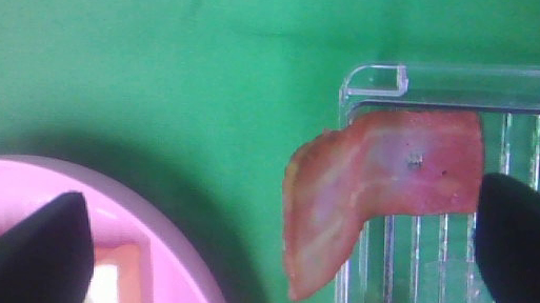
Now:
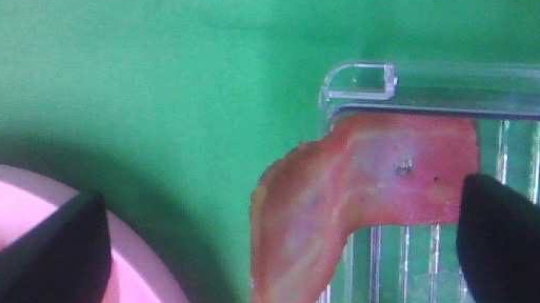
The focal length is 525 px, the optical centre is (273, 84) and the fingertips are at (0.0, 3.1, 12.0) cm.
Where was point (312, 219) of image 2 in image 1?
[334, 198]
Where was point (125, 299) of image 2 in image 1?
[158, 283]
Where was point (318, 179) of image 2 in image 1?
[340, 164]
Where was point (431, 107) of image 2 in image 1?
[440, 103]
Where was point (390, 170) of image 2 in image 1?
[402, 165]
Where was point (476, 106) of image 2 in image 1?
[481, 102]
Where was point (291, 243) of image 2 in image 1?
[317, 216]
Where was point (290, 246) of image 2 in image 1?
[316, 218]
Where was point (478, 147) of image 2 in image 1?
[483, 144]
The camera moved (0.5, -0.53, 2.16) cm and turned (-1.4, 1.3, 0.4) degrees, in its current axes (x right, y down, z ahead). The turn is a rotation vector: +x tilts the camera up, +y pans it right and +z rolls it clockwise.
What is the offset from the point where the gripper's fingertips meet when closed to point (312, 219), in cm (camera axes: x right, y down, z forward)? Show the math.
Same point in image 1: (334, 198)
Lens distortion: small
Corrected for the turn = (334, 198) rotated by (1.4, -1.3, -0.4) degrees = (322, 184)
Parallax in y = 184 - 219 = -35 px
Pixels from centre = 184 - 84 = 100 px
Depth = (focal length × move down - pixels from centre × move ahead) / parallax = (525 × (-0.53) - 100 × 2.16) / (-35) = (-278.25 - 216) / (-35) = -494.25 / (-35) = 14.1 cm
Right of the camera = (x - centre x) × depth / focal length = (312 - 273) × 14.1 / 525 = 1.0 cm
Down from the camera = (y - centre y) × depth / focal length = (219 - 84) × 14.1 / 525 = 3.6 cm
From the fingertips = (right, down, depth) - fingertips = (1.0, 3.6, 14.1) - (0.0, 3.1, 12.0) = (1.0, 0.5, 2.1) cm
Would closing now pinch that exact spot? no
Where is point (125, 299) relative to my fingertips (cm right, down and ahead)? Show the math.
Same point in image 1: (158, 283)
Lens distortion: small
Corrected for the turn = (158, 283) rotated by (1.4, -1.3, -0.4) degrees = (148, 270)
Parallax in y = 270 - 299 = -29 px
Pixels from centre = 270 - 84 = 186 px
Depth = (focal length × move down - pixels from centre × move ahead) / parallax = (525 × (-0.53) - 186 × 2.16) / (-29) = (-278.25 - 401.76) / (-29) = -680.01 / (-29) = 23.4 cm
Right of the camera = (x - centre x) × depth / focal length = (125 - 273) × 23.4 / 525 = -6.6 cm
Down from the camera = (y - centre y) × depth / focal length = (299 - 84) × 23.4 / 525 = 9.6 cm
From the fingertips = (right, down, depth) - fingertips = (-6.6, 9.6, 23.4) - (0.0, 3.1, 12.0) = (-6.6, 6.5, 11.4) cm
Would closing now pinch that exact spot? no
